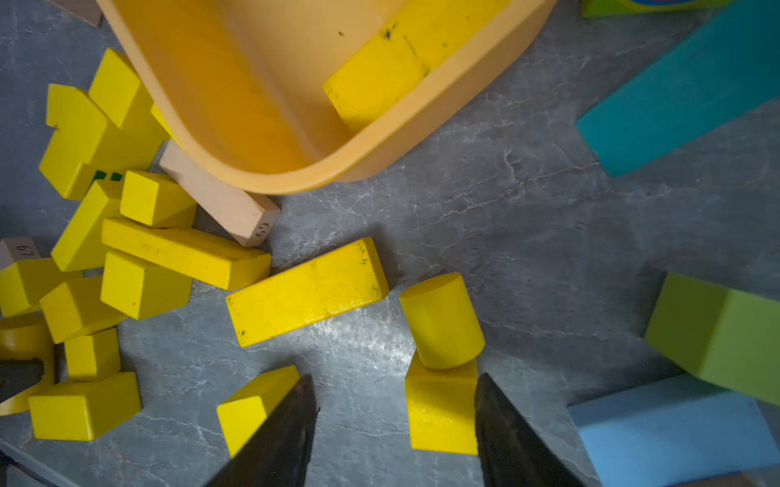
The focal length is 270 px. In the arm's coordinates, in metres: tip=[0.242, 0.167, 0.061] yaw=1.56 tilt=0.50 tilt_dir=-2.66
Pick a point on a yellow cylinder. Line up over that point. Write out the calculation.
Yellow cylinder: at (448, 335)
Where the gripper would land: (412, 348)
Offset right in the image ~ 0.017 m
Offset up in the image ~ 0.013 m
Image right, in the arm's axes = (cos(yaw), sin(yaw)) = (cos(1.56), sin(1.56)) = (0.011, 1.000)
Image up, in the arm's axes = (-sin(yaw), cos(yaw)) = (-1.000, 0.011)
Move = offset right * image right + offset up * image up = 0.017 * (0.011, 1.000) + 0.013 * (-1.000, 0.011) = (-0.013, 0.017) m
New position = tip + move = (0.242, 0.167) + (-0.013, 0.017) = (0.229, 0.184) m
Length of the move = sqrt((-0.013)**2 + 0.017**2) = 0.021 m
Lined up before the move (within 0.02 m)? 0.021 >= 0.02, so no
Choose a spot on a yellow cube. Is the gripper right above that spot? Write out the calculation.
Yellow cube: at (77, 410)
Where the gripper would land: (412, 348)
Offset right in the image ~ -0.209 m
Offset up in the image ~ -0.054 m
Image right, in the arm's axes = (cos(yaw), sin(yaw)) = (cos(1.56), sin(1.56)) = (0.011, 1.000)
Image up, in the arm's axes = (-sin(yaw), cos(yaw)) = (-1.000, 0.011)
Move = offset right * image right + offset up * image up = -0.209 * (0.011, 1.000) + (-0.054) * (-1.000, 0.011) = (0.052, -0.210) m
New position = tip + move = (0.242, 0.167) + (0.052, -0.210) = (0.294, -0.043) m
Length of the move = sqrt(0.052**2 + (-0.210)**2) = 0.216 m
Lined up (within 0.02 m)? 0.216 >= 0.02, so no
